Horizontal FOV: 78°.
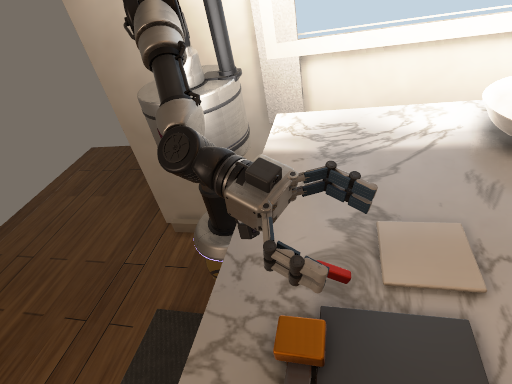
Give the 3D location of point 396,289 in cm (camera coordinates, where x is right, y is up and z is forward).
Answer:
(19.9, -13.8, 44.8)

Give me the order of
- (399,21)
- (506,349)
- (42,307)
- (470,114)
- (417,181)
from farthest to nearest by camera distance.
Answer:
1. (42,307)
2. (399,21)
3. (470,114)
4. (417,181)
5. (506,349)

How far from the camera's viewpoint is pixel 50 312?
169.8cm

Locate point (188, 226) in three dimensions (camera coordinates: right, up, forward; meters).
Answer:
(-0.421, -0.215, 1.975)

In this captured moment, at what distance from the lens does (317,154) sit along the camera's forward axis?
758 mm

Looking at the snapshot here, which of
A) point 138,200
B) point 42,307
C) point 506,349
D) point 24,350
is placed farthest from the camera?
point 138,200

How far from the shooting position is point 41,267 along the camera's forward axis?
1.990m

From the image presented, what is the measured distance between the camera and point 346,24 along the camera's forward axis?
45.48 inches

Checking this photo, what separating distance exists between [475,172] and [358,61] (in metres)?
0.791

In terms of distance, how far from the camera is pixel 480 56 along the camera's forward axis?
1147 millimetres

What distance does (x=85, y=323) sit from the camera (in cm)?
160.5

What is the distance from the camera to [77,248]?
2.075 meters

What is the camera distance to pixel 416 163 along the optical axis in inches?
26.21

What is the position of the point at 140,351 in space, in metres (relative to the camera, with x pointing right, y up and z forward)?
(-0.517, -0.714, 1.417)

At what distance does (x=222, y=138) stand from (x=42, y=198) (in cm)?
236.2

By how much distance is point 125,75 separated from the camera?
1.497 metres

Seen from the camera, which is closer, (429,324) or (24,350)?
(429,324)

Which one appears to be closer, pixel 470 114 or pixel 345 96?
pixel 470 114

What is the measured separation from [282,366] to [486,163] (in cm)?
55.7

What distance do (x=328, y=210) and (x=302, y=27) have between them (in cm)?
88.4

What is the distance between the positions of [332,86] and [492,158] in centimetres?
80.0

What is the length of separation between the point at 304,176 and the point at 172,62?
283mm

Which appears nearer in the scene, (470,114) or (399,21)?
(470,114)
